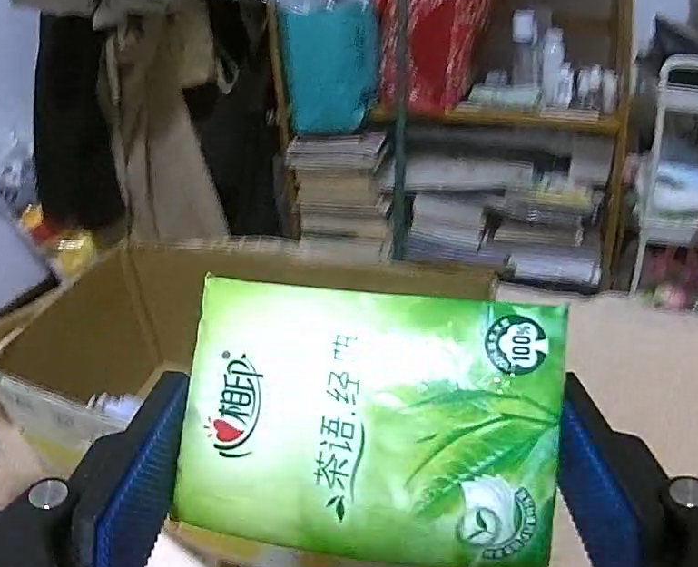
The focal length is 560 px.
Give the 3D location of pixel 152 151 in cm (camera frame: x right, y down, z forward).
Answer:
(-41.4, -27.0, 110.5)

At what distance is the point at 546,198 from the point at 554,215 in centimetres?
4.1

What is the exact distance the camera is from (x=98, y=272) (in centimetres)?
33.5

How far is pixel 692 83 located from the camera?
0.704 meters

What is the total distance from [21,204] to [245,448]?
3.889 feet

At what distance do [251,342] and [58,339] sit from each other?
9.88 inches

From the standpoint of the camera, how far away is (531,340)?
0.100m

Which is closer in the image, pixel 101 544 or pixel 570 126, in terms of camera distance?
pixel 101 544

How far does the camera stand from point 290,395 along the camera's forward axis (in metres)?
0.102

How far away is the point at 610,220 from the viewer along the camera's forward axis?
1.020 meters

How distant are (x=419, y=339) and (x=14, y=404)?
24.9 centimetres

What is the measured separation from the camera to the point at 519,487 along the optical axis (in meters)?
0.092

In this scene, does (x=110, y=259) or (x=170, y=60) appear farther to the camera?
(x=170, y=60)

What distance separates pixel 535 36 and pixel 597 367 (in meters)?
0.807

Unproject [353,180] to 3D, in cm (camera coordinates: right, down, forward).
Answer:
(0.9, -20.8, 111.9)

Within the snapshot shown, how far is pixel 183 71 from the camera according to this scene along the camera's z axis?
1.054 m

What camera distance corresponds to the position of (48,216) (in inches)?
41.51

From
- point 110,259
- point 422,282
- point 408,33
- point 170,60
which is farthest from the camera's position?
point 170,60

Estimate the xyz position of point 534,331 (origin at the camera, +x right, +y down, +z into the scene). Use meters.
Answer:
(0.034, 0.009, 0.100)

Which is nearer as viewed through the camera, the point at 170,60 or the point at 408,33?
the point at 408,33

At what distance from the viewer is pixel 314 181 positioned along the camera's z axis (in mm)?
1143

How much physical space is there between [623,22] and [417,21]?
0.368 m

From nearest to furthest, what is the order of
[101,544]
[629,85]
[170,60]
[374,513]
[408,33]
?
[101,544]
[374,513]
[629,85]
[408,33]
[170,60]
